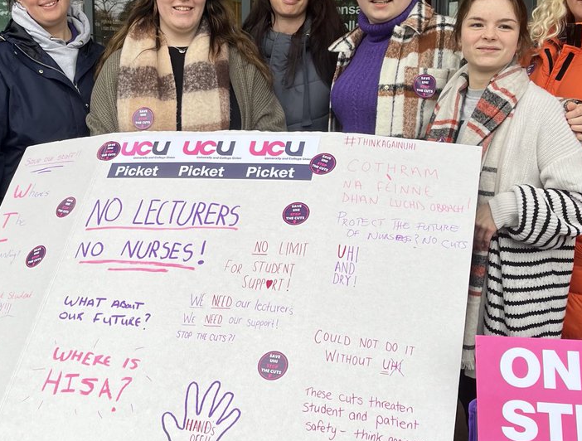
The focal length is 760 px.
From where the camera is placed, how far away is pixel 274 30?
116 inches

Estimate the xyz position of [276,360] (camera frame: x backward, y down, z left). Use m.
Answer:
(-1.78, 0.32, 0.04)

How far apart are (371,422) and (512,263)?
2.27 ft

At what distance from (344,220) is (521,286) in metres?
0.55

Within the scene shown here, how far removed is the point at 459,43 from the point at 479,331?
2.93 ft

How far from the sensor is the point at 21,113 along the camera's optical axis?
250 centimetres

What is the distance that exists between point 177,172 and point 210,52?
0.67 meters

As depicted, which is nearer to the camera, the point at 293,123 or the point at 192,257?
the point at 192,257

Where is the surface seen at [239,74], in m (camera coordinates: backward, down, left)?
(-2.61, -0.51, 0.18)

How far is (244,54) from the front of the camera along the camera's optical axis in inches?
104

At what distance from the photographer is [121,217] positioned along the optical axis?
205 centimetres

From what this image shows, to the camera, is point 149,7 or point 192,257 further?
point 149,7

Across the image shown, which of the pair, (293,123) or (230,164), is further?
(293,123)

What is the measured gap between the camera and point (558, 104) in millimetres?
2119

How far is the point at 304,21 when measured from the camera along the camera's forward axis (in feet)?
9.58

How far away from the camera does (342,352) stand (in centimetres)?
176

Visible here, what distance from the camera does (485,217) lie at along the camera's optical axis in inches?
80.3

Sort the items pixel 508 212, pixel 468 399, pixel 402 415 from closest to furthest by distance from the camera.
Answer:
pixel 402 415 < pixel 508 212 < pixel 468 399

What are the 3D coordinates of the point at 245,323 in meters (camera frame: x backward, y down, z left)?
(-1.84, 0.25, 0.11)

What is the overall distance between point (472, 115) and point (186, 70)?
3.22 feet

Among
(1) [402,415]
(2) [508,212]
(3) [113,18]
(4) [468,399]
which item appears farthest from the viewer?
(3) [113,18]

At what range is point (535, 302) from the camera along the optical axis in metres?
2.14

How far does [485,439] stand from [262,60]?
1.55m
